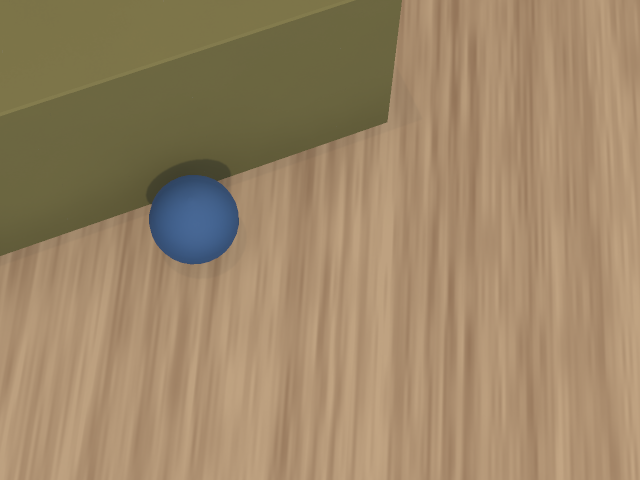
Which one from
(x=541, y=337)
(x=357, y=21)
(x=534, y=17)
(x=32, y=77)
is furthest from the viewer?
(x=534, y=17)

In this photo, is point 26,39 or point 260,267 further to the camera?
point 260,267

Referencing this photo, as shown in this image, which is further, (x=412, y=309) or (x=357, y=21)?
(x=412, y=309)

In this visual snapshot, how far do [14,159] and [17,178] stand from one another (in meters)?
0.013

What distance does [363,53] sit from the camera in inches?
17.99

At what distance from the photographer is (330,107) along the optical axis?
483 millimetres

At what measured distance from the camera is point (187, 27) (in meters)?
0.417

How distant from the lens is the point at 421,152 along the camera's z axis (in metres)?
0.509

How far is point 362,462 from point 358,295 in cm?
6.7

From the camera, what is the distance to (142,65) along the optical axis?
41.1 centimetres

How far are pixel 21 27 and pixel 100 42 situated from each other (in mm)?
28

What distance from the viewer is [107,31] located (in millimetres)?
416

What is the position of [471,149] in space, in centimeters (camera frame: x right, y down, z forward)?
(6.3, -3.8, 50.9)

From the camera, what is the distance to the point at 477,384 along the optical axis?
467 millimetres

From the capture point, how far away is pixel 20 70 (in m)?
0.409

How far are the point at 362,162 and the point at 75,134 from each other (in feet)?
0.423

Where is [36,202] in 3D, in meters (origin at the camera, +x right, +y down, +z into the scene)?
(-0.107, -0.014, 0.460)
